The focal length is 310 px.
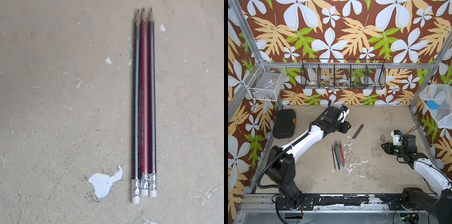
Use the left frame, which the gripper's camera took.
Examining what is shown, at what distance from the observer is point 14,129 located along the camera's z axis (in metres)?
0.299

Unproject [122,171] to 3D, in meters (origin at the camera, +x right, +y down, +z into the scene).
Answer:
(0.013, 0.050, 0.296)

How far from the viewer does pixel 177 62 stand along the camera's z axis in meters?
0.332

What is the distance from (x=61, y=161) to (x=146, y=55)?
12.6 cm

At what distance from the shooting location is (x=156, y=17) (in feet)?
1.127

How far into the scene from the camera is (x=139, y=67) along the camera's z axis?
32.2 cm

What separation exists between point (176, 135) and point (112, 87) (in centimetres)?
7.7

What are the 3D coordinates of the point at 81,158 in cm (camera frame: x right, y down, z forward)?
(-2.4, 3.8, 29.6)

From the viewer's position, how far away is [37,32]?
32.4 cm

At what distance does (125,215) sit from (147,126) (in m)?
0.077

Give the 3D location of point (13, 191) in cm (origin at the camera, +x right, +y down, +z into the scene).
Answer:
(-7.5, 5.9, 28.6)

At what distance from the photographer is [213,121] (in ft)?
1.039

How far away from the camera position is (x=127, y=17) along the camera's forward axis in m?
0.339

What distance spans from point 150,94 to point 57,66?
9.1cm

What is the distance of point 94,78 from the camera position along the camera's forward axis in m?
0.318

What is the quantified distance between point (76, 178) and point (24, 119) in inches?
2.63

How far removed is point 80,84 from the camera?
31.5 cm

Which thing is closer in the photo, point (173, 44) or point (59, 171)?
point (59, 171)

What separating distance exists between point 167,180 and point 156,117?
58mm
